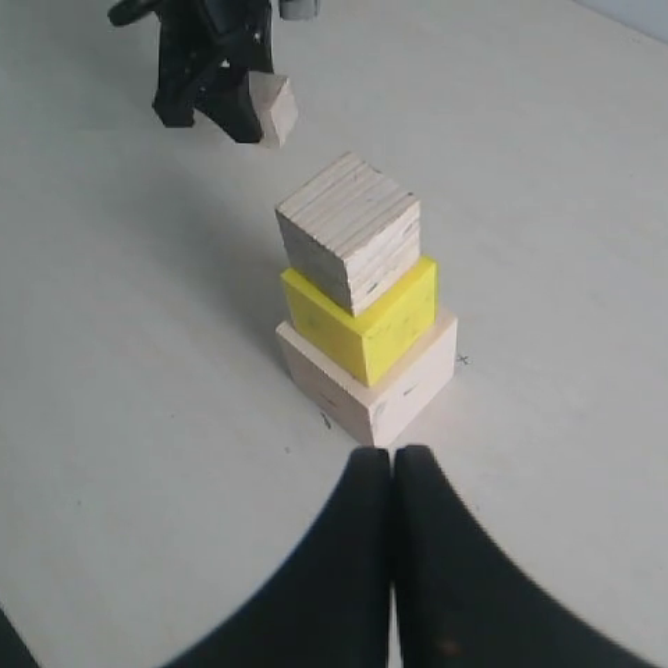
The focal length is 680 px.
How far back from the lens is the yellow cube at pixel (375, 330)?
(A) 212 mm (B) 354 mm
(B)
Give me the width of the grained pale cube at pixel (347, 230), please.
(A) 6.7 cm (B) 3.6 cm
(A)
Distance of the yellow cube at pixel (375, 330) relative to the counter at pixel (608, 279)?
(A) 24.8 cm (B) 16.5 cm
(A)
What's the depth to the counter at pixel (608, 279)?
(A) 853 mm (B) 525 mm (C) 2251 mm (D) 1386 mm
(B)
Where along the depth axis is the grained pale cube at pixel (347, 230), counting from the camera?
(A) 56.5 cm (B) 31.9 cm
(B)
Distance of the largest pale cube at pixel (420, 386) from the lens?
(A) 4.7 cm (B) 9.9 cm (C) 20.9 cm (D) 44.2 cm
(D)
